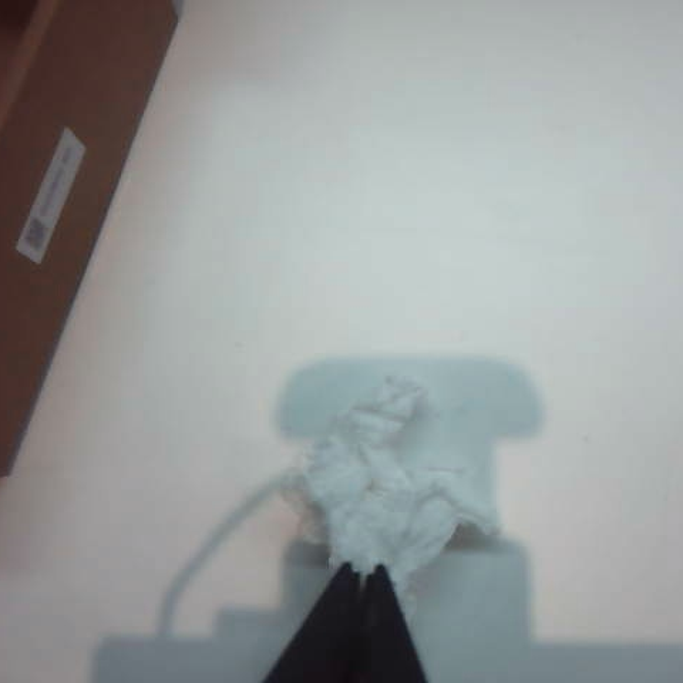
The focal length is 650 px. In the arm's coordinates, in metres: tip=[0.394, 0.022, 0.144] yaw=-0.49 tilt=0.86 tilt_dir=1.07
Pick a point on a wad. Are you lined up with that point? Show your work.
Wad: at (380, 491)
Spot straight below the gripper: (394, 568)
Gap right in the picture ≈ -0.005 m
Gap up in the picture ≈ 0.021 m
Picture right, in the arm's axes = (cos(yaw), sin(yaw)) = (cos(-0.49), sin(-0.49)) = (0.882, -0.471)
Picture up, in the arm's axes = (-sin(yaw), cos(yaw)) = (0.471, 0.882)
Move = gap right × picture right + gap up × picture up = -0.005 × (0.882, -0.471) + 0.021 × (0.471, 0.882) = (0.005, 0.021) m
Goal = tip + move = (0.394, 0.022) + (0.005, 0.021) = (0.399, 0.043) m
Length of the move = √(0.005² + 0.021²) = 0.022 m
Lined up (within 0.02 m)? 0.022 ≥ 0.02, so no
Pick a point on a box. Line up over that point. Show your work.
Box: at (40, 212)
Spot straight below the gripper: (394, 568)
Gap right in the picture ≈ -0.110 m
Gap up in the picture ≈ 0.101 m
Picture right, in the arm's axes = (cos(yaw), sin(yaw)) = (cos(-0.49), sin(-0.49)) = (0.882, -0.471)
Picture up, in the arm's axes = (-sin(yaw), cos(yaw)) = (0.471, 0.882)
Move = gap right × picture right + gap up × picture up = -0.110 × (0.882, -0.471) + 0.101 × (0.471, 0.882) = (-0.049, 0.141) m
Goal = tip + move = (0.394, 0.022) + (-0.049, 0.141) = (0.345, 0.163) m
Length of the move = √((-0.049)² + 0.141²) = 0.149 m
Lined up to begin with (within 0.02 m)? 0.149 ≥ 0.02, so no
